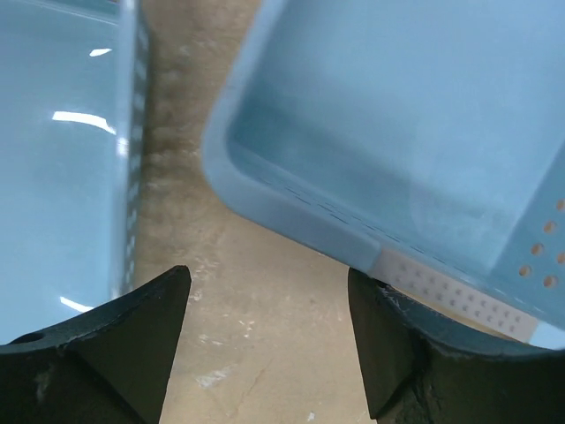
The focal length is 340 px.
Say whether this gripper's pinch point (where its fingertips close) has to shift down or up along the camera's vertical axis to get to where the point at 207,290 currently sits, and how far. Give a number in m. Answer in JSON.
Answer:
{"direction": "down", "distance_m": 0.025}

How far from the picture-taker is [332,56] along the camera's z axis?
0.195 meters

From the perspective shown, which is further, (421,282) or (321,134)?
(321,134)

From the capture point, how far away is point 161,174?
205mm

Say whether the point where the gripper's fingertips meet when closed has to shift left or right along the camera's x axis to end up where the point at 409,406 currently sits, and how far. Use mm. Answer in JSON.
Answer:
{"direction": "right", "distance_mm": 36}

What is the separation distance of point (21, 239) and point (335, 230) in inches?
7.40

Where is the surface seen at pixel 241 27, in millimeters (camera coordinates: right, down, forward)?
(-26, -108, 197)

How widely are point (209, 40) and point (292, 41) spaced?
0.048 meters

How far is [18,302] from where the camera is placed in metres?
0.201

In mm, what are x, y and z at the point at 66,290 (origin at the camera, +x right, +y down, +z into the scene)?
(-133, 45, 206)

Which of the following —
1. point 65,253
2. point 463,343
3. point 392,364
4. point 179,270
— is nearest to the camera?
point 463,343

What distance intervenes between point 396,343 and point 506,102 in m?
0.195

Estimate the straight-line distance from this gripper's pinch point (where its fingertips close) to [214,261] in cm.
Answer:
8.5

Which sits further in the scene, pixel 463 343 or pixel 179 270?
pixel 179 270

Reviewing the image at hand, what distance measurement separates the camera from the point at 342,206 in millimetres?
209

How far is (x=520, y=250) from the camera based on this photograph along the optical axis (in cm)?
21.7

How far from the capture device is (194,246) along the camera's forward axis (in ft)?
0.716

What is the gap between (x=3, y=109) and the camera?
18.0 cm

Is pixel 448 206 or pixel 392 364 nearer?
pixel 392 364

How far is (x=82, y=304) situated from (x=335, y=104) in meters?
0.195

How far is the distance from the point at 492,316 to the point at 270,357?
16.4 cm

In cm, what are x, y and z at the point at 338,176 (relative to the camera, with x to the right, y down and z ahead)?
(3.1, -2.3, 20.8)

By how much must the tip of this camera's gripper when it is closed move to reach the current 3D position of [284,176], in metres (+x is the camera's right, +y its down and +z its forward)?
(0.007, -0.048, 0.054)

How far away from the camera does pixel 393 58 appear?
19.9cm

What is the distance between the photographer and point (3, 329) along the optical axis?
0.202m

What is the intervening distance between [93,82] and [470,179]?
0.231 m

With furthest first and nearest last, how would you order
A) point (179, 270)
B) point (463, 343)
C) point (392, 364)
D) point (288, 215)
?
point (179, 270) > point (288, 215) > point (392, 364) > point (463, 343)
